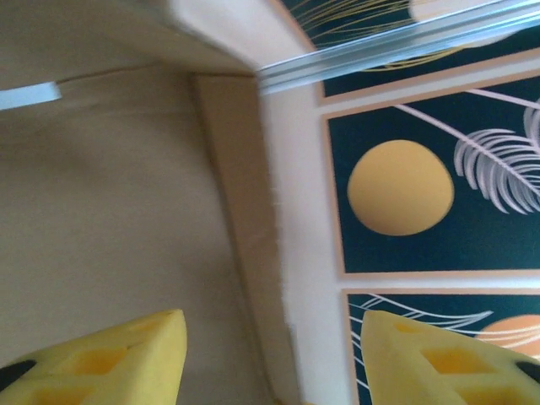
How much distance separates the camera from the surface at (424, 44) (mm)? 566 millimetres.
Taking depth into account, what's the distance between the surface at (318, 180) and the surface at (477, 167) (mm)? 278 millimetres.
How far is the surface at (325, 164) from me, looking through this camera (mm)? 662 millimetres.
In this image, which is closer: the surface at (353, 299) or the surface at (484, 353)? The surface at (484, 353).
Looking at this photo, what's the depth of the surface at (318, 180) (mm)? 667 millimetres.
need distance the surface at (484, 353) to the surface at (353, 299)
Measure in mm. 619 millimetres.
